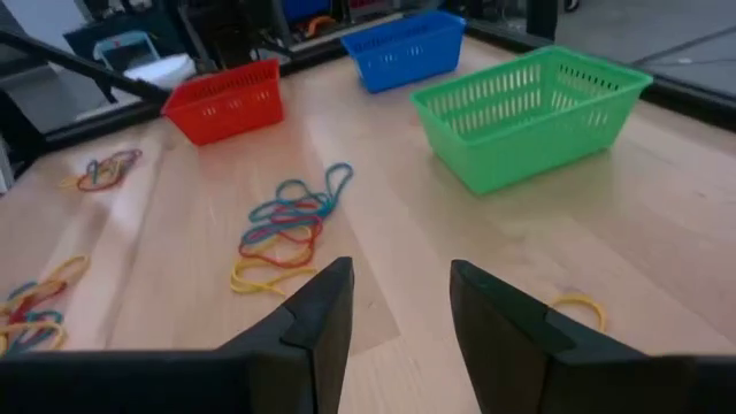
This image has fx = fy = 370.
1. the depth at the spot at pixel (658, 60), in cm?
Estimated at 216.4 cm.
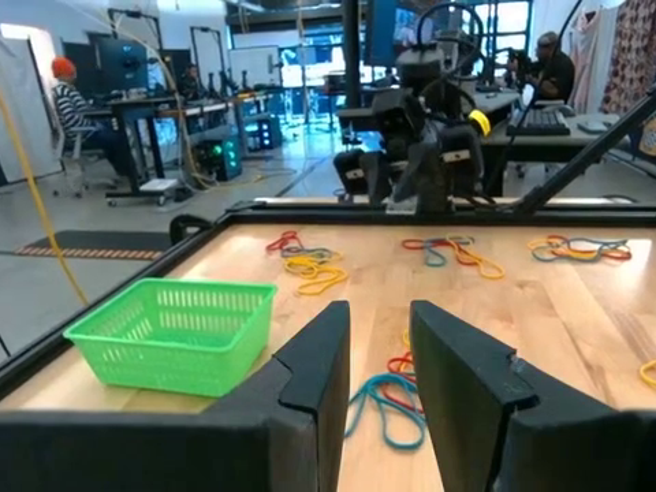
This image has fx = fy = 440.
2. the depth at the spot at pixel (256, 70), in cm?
Estimated at 505.5 cm.
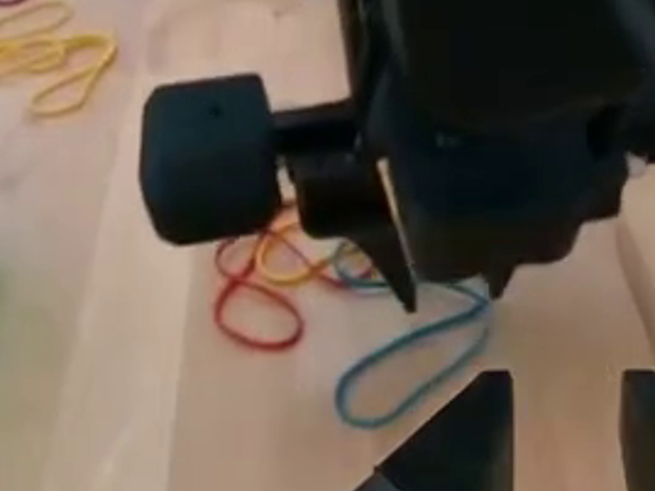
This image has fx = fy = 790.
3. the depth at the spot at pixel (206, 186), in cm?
Estimated at 24.2 cm.
